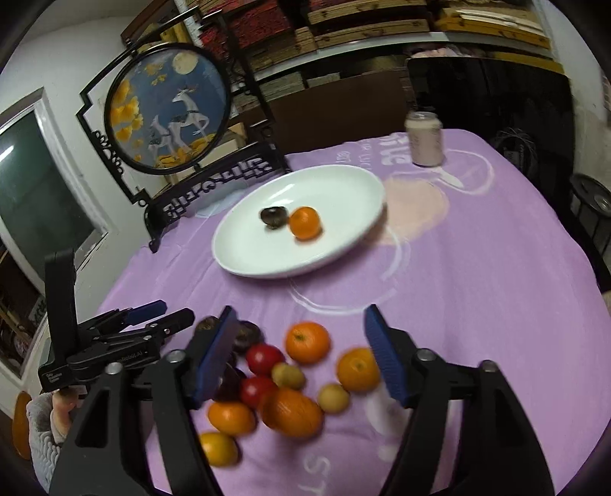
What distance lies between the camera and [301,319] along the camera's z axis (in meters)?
0.227

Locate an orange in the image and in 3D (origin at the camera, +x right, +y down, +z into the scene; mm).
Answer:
[308,342], at (5, 75, 179)

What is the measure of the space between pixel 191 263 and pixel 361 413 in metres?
0.352

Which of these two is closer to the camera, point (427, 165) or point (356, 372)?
point (356, 372)

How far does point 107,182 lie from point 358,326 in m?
1.497

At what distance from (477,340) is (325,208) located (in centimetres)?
27.3

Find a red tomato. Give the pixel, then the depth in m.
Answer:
(264, 359), 0.181 m

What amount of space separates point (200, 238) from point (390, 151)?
1.423ft

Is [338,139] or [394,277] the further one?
[338,139]

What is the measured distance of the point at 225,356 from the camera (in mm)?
96

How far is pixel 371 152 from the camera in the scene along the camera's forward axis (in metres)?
0.465

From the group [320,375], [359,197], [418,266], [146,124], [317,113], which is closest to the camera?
[320,375]

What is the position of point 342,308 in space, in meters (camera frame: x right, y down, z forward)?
(0.039, 0.058, 0.221)

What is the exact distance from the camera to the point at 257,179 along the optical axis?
0.539 metres

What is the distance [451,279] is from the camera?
0.627ft

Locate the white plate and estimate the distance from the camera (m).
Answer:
[244,263], 0.311 m

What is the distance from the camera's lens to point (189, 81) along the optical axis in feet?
1.152

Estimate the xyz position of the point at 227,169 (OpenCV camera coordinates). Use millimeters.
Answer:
(-173, -182, 500)

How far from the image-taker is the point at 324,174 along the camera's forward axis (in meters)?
0.399

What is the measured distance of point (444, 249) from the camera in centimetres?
22.0
